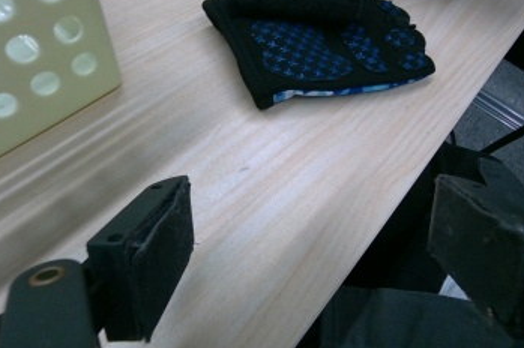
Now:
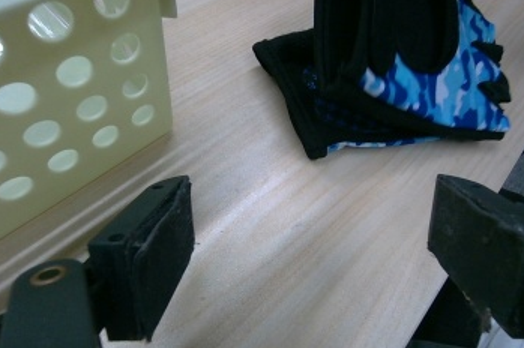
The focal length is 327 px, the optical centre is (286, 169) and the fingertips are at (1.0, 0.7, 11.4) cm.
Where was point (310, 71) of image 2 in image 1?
[258, 26]
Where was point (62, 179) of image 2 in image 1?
[3, 125]
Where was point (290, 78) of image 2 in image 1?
[237, 33]
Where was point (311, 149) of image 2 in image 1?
[258, 97]
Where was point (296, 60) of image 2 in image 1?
[244, 16]
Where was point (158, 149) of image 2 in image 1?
[108, 103]
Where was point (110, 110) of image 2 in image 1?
[44, 54]
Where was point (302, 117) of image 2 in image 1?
[249, 68]
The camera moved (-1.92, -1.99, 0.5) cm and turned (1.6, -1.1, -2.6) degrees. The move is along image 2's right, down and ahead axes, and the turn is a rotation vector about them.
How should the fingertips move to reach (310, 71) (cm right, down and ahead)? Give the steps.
In image 1: (258, 26)
Lens distortion: small
Without the rotation = (258, 26) rotated by (-1.6, 1.1, 2.6) degrees = (271, 36)
Shift in x = 271 - 310 = -39 px
Pixels from centre = 271 - 286 = -15 px
Depth = (focal length * move right - pixels from centre * move ahead) / shift = (327 * (-1.92) - (-15) * 0.5) / (-39) = (-627.84 - (-7.5)) / (-39) = -620.34 / (-39) = 15.9 cm
Right of the camera = (x - centre x) * depth / focal length = (310 - 286) * 15.9 / 327 = 1.2 cm
Down from the camera = (y - centre y) * depth / focal length = (71 - 169) * 15.9 / 327 = -4.8 cm
Offset = (right, down, depth) - fingertips = (1.2, -4.8, 15.9) - (1.0, 0.7, 11.4) = (0.2, -5.5, 4.5) cm
Between the fingers? no
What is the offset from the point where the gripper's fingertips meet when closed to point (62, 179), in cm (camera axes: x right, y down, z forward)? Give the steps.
In image 1: (3, 125)
Lens distortion: small
Without the rotation = (3, 125) rotated by (-1.6, 1.1, 2.6) degrees = (17, 123)
Shift in y = 123 - 179 = -56 px
Pixels from centre = 123 - 169 = -46 px
Depth = (focal length * move down - pixels from centre * move ahead) / shift = (327 * (-1.99) - (-46) * 0.5) / (-56) = (-650.73 - (-23)) / (-56) = -627.73 / (-56) = 11.2 cm
Right of the camera = (x - centre x) * depth / focal length = (62 - 286) * 11.2 / 327 = -7.7 cm
Down from the camera = (y - centre y) * depth / focal length = (179 - 169) * 11.2 / 327 = 0.3 cm
Offset = (right, down, depth) - fingertips = (-7.7, 0.3, 11.2) - (1.0, 0.7, 11.4) = (-8.7, -0.4, -0.2) cm
Between the fingers? no
